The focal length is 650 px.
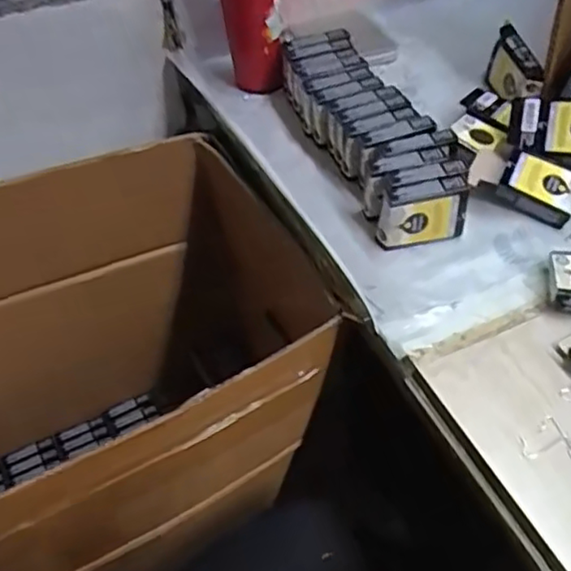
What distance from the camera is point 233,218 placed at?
83.4cm

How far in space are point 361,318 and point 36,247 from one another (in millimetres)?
429

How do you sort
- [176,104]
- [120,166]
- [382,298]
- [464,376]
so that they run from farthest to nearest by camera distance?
[176,104] > [120,166] > [382,298] > [464,376]

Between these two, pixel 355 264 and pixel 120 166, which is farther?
pixel 120 166

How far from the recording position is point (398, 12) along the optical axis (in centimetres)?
89.2

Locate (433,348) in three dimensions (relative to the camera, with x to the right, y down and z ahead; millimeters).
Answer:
(115, 49, 491)

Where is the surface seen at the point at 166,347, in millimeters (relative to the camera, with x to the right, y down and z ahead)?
(-171, 91, 964)

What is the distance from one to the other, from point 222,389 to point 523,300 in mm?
254

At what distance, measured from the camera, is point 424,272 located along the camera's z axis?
0.544 metres

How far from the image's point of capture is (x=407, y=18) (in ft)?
2.959

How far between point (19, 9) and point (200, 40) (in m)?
0.198

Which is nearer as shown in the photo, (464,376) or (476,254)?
(464,376)

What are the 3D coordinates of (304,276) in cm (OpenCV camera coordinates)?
(3.0, -1.2, 92.1)

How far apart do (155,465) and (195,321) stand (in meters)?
0.439

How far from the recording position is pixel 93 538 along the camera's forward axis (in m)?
0.531

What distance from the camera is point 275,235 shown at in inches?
33.76

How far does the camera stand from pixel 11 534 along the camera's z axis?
478 mm

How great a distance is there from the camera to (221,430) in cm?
53.7

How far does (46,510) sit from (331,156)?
403mm

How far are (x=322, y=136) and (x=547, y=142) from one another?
21.8cm

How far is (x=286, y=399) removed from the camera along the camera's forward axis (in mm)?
566

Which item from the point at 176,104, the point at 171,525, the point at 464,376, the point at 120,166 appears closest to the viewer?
the point at 464,376

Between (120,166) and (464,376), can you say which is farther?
(120,166)
